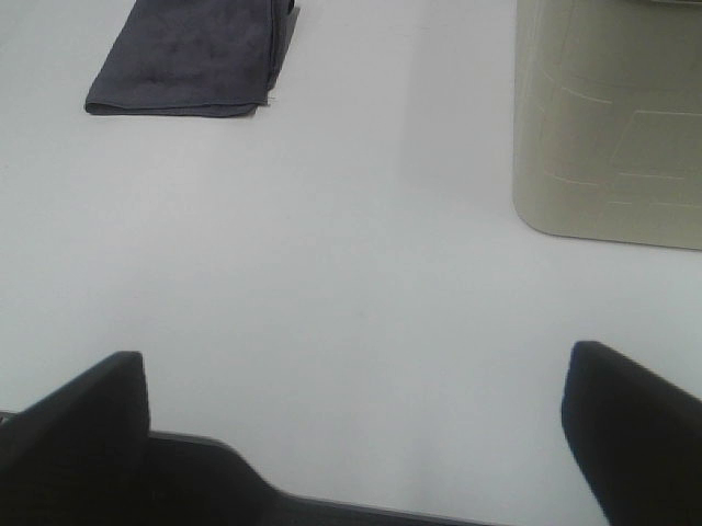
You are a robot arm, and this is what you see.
**Question:** How far back from the lens is pixel 474,184?
**Answer:** 17.2 inches.

**Question:** whats closer to the camera pixel 180,475 or pixel 103,282
**Answer:** Pixel 180,475.

**Question:** Not the pixel distance, the real one: how far is pixel 103,282 from pixel 180,475?
**Answer:** 6.0 inches.

**Question:** Looking at this photo, what's the depth of pixel 153,465?
**Answer:** 12.8 inches.

